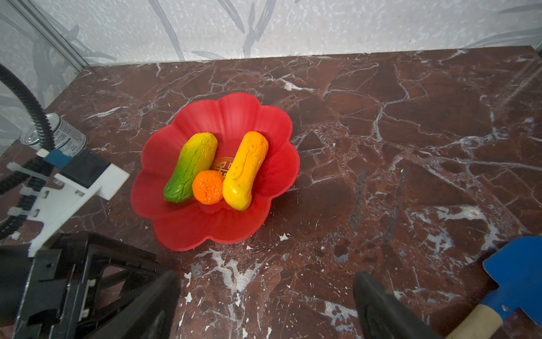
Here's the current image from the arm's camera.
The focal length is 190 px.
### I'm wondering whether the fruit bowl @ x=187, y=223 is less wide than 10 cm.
Nope.

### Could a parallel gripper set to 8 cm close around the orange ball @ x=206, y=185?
Yep.

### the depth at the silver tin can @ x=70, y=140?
39.7 cm.

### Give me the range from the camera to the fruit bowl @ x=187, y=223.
27.3 cm.

